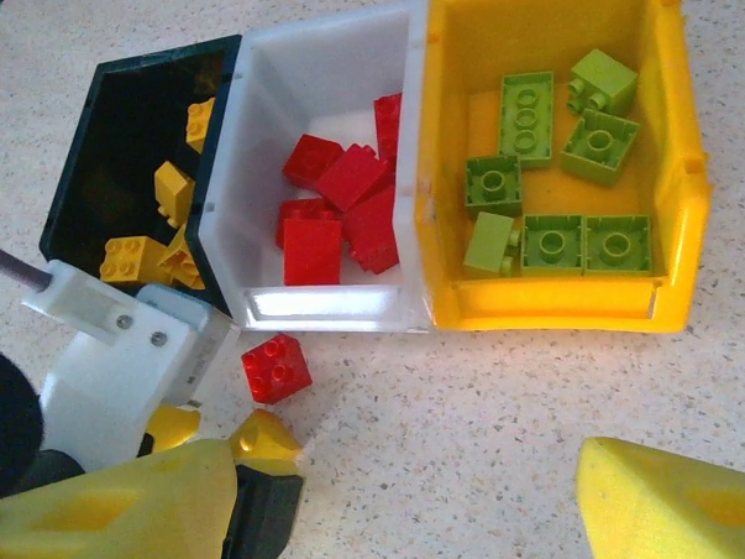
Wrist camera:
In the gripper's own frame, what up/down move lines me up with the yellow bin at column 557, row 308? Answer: Move the gripper 41 millimeters down.
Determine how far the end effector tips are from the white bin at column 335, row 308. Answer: Estimated at 179 millimeters.
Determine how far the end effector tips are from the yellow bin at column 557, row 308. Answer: Estimated at 161 millimeters.
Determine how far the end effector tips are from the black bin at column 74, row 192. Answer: Estimated at 318 millimeters.
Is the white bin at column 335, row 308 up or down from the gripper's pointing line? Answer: It's down.
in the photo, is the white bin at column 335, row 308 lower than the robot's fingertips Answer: No.
